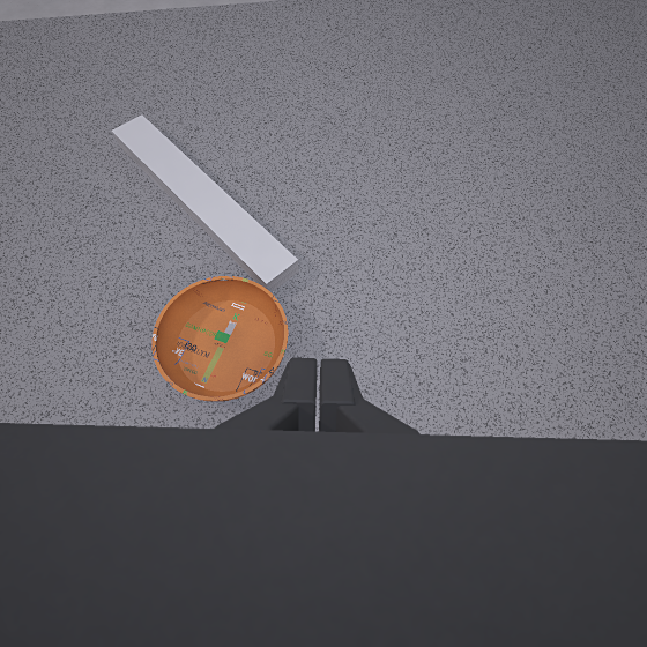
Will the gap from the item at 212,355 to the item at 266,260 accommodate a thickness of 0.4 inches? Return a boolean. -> false
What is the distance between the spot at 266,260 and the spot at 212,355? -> about 3.0 inches
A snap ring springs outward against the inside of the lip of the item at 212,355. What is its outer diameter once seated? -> about 3.1 inches
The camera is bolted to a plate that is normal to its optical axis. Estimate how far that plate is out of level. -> about 24°
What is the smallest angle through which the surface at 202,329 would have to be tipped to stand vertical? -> about 90°
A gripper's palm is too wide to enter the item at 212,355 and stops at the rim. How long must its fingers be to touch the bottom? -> about 0.7 inches
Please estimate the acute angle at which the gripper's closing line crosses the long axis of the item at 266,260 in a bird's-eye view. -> about 45°
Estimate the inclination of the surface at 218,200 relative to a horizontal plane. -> about 0°
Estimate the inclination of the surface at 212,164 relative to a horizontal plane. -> about 0°
